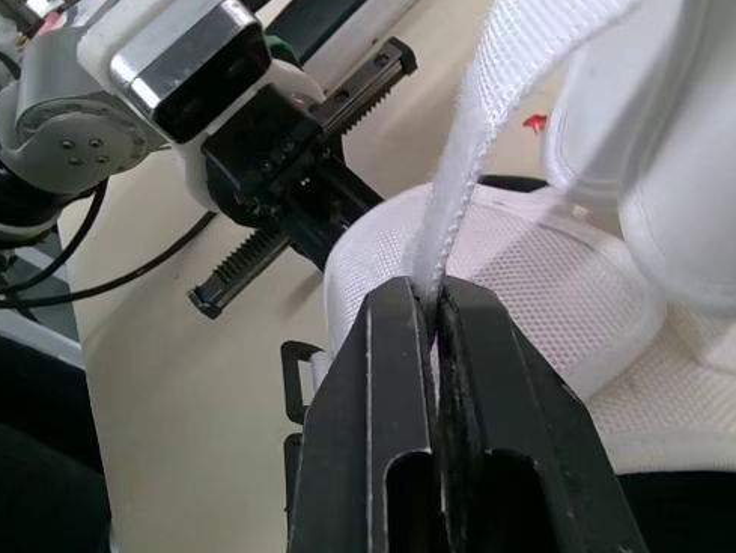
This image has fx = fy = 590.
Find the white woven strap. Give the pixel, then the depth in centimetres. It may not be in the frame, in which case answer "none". x=498, y=118, 7.7 cm
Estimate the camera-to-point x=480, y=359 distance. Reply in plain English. The range from the camera to point x=480, y=359 is 7.2 cm.
